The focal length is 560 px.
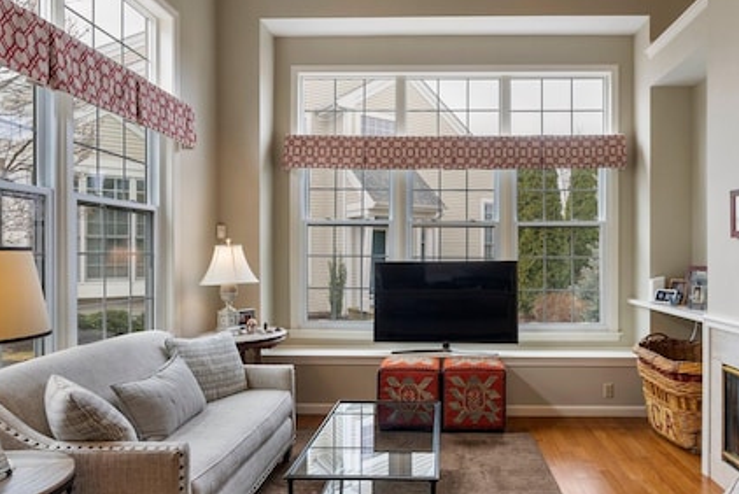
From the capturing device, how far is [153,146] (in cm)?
397

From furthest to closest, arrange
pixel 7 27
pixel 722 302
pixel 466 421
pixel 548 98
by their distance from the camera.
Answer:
pixel 548 98 → pixel 466 421 → pixel 722 302 → pixel 7 27

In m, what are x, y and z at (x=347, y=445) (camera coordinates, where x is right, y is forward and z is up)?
(-0.10, 2.79, -0.98)

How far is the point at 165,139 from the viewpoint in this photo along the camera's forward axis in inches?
157

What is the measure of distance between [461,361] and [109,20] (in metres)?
3.15

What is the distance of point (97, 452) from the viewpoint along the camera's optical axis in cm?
213

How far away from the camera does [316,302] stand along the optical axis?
5.06 meters

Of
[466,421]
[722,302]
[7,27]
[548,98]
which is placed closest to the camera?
[7,27]

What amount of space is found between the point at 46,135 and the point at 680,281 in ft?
13.6

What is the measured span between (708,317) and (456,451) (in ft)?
5.74

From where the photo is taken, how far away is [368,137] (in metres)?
4.76

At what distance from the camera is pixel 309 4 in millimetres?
4574

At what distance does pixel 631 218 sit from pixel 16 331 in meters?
4.39

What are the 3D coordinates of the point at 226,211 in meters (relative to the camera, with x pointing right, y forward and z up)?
(-1.13, 4.71, 0.29)

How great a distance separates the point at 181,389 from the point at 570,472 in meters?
2.21

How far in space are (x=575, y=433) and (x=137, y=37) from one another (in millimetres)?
3944

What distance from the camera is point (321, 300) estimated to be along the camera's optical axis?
5.06 m

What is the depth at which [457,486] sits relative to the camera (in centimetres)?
305

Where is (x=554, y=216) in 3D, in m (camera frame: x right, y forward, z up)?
(1.62, 4.80, 0.27)

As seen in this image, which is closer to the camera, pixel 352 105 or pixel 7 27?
pixel 7 27

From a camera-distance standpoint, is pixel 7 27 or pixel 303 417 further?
pixel 303 417

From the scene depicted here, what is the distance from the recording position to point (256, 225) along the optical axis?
468 cm

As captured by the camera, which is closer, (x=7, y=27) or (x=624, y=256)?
(x=7, y=27)
